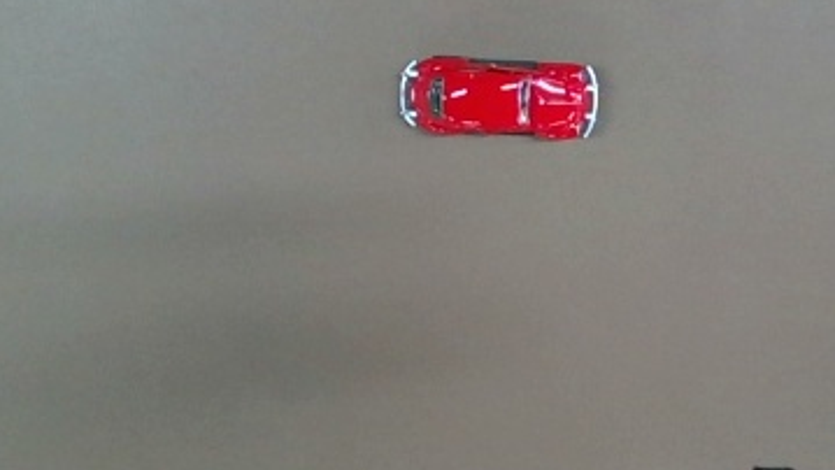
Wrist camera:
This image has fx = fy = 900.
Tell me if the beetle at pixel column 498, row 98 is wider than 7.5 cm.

No.

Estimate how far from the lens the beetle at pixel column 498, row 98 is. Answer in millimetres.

507 mm, roughly.

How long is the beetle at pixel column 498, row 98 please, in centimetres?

I'd guess 11.5 cm.

